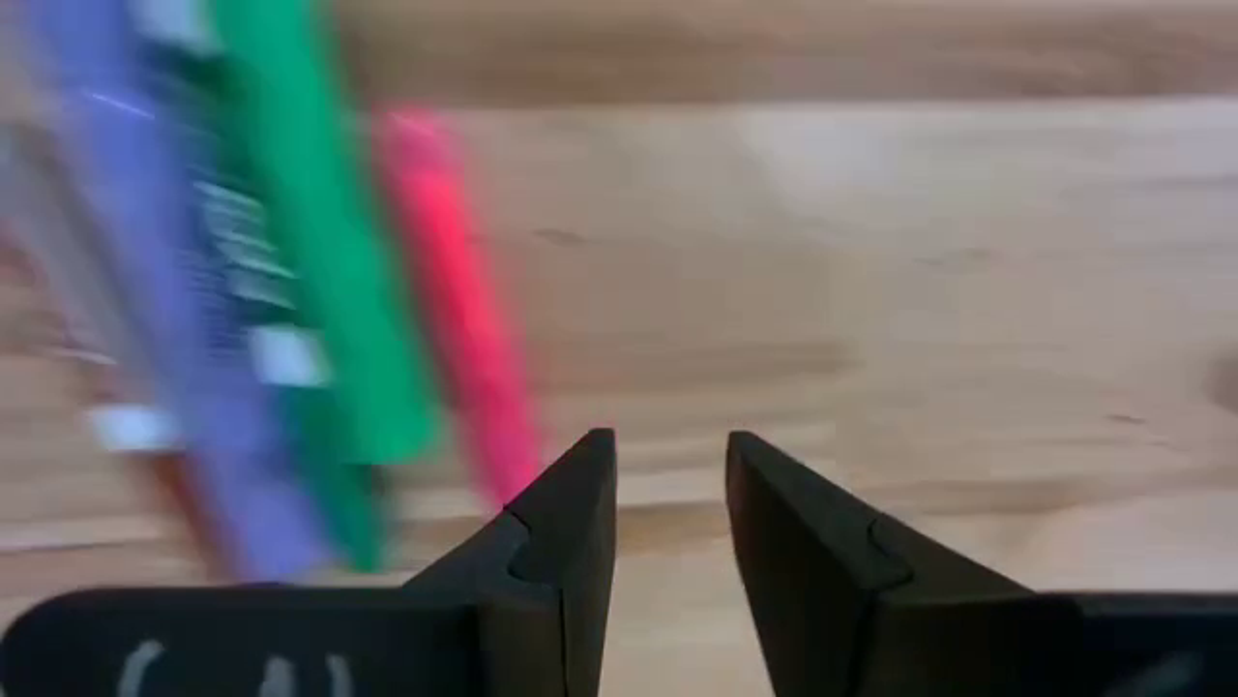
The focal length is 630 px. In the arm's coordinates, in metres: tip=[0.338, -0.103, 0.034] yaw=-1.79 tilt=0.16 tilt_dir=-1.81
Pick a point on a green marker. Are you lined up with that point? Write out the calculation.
Green marker: at (318, 252)
Going straight down, the gripper lands at: (644, 387)
Gap right in the picture ≈ -0.061 m
Gap up in the picture ≈ 0.036 m
Picture right, in the arm's axes = (cos(yaw), sin(yaw)) = (cos(-1.79), sin(-1.79)) = (-0.217, -0.976)
Picture up, in the arm's axes = (-sin(yaw), cos(yaw)) = (0.976, -0.217)
Move = gap right × picture right + gap up × picture up = -0.061 × (-0.217, -0.976) + 0.036 × (0.976, -0.217) = (0.048, 0.052) m
Target = tip + move = (0.338, -0.103) + (0.048, 0.052) = (0.386, -0.051) m
Distance to move = √(0.048² + 0.052²) = 0.071 m
Lined up (within 0.02 m)? 0.071 ≥ 0.02, so no
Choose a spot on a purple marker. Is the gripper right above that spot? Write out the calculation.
Purple marker: at (157, 291)
Going straight down, the gripper lands at: (644, 387)
Gap right in the picture ≈ -0.089 m
Gap up in the picture ≈ 0.029 m
Picture right, in the arm's axes = (cos(yaw), sin(yaw)) = (cos(-1.79), sin(-1.79)) = (-0.217, -0.976)
Picture up, in the arm's axes = (-sin(yaw), cos(yaw)) = (0.976, -0.217)
Move = gap right × picture right + gap up × picture up = -0.089 × (-0.217, -0.976) + 0.029 × (0.976, -0.217) = (0.048, 0.081) m
Target = tip + move = (0.338, -0.103) + (0.048, 0.081) = (0.386, -0.022) m
Distance to move = √(0.048² + 0.081²) = 0.094 m
Lined up (within 0.02 m)? 0.094 ≥ 0.02, so no
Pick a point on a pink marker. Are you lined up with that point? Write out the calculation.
Pink marker: at (461, 291)
Going straight down, the gripper lands at: (644, 387)
Gap right in the picture ≈ -0.037 m
Gap up in the picture ≈ 0.025 m
Picture right, in the arm's axes = (cos(yaw), sin(yaw)) = (cos(-1.79), sin(-1.79)) = (-0.217, -0.976)
Picture up, in the arm's axes = (-sin(yaw), cos(yaw)) = (0.976, -0.217)
Move = gap right × picture right + gap up × picture up = -0.037 × (-0.217, -0.976) + 0.025 × (0.976, -0.217) = (0.032, 0.031) m
Target = tip + move = (0.338, -0.103) + (0.032, 0.031) = (0.370, -0.072) m
Distance to move = √(0.032² + 0.031²) = 0.045 m
Lined up (within 0.02 m)? 0.045 ≥ 0.02, so no
